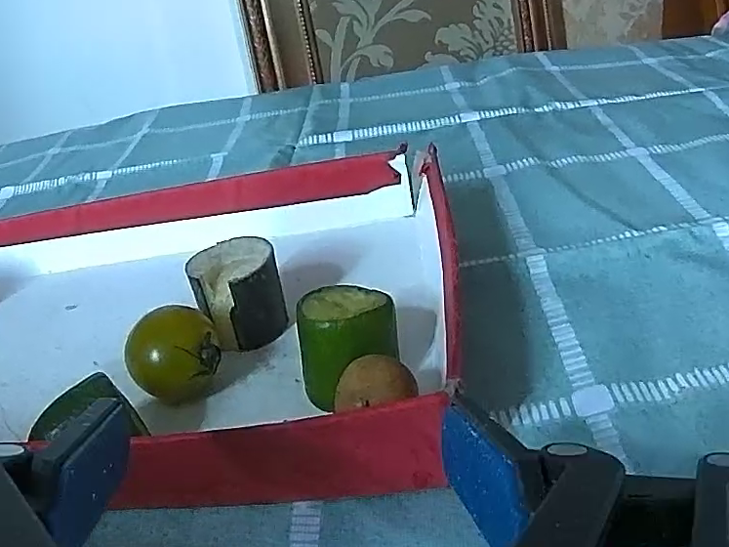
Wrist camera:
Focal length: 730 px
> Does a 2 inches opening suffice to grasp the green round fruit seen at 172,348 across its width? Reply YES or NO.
YES.
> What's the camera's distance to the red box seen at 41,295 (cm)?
36.4 centimetres.
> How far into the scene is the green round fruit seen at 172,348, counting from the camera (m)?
0.253 metres.
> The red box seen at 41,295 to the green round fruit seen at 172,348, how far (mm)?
142 millimetres.
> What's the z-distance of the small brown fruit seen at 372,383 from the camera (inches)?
8.3 inches.
